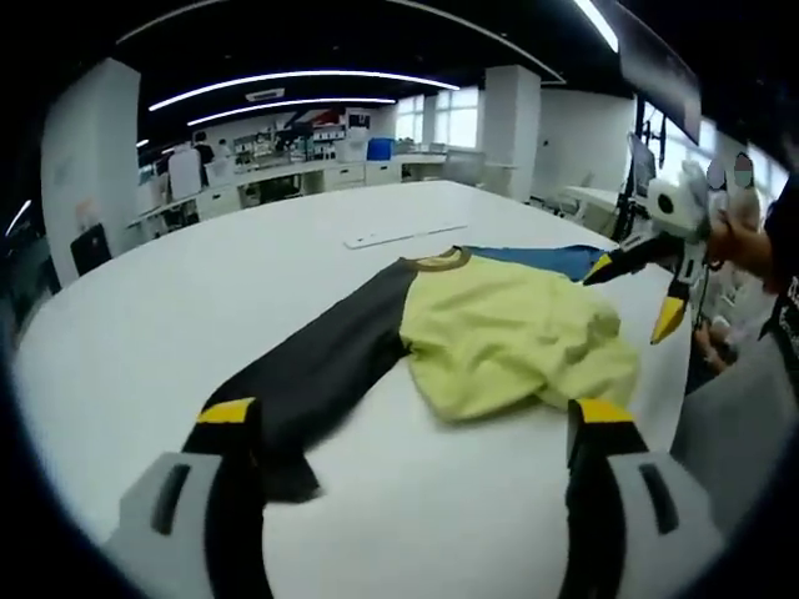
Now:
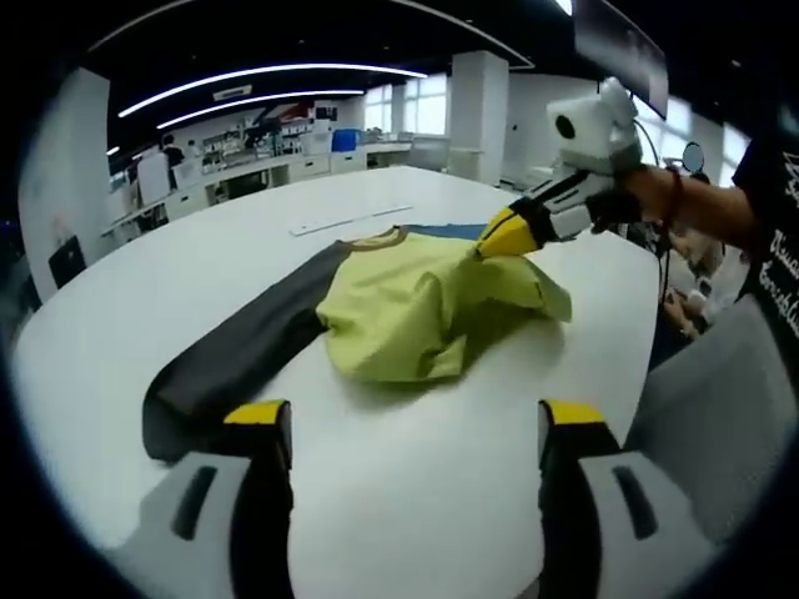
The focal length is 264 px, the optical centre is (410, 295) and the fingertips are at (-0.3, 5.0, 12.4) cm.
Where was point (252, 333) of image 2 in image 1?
[327, 354]
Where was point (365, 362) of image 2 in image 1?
[462, 393]
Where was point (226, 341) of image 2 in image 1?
[297, 360]
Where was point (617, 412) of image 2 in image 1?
[658, 431]
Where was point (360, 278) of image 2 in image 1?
[435, 301]
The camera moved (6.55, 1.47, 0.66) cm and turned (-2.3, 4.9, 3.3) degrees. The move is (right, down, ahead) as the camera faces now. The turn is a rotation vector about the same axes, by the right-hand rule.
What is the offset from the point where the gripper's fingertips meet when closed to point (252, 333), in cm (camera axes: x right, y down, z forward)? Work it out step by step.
In image 1: (327, 354)
Lens distortion: too large to triangulate
Estimated depth ≈ 24.2 cm
Right of the camera ≈ -16.8 cm
Down from the camera ≈ 4.1 cm
Offset = (right, down, depth) - fingertips = (-16.8, 4.1, 24.2) - (-0.3, 5.0, 12.4) = (-16.5, -0.9, 11.8) cm
If I closed now, would that point be between the fingertips? no
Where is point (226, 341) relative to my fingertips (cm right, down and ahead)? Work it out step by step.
In image 1: (297, 360)
Lens distortion: too large to triangulate
Estimated depth ≈ 22.9 cm
Right of the camera ≈ -19.8 cm
Down from the camera ≈ 4.9 cm
Offset = (right, down, depth) - fingertips = (-19.8, 4.9, 22.9) - (-0.3, 5.0, 12.4) = (-19.5, -0.1, 10.5) cm
If I closed now, would that point be between the fingertips? no
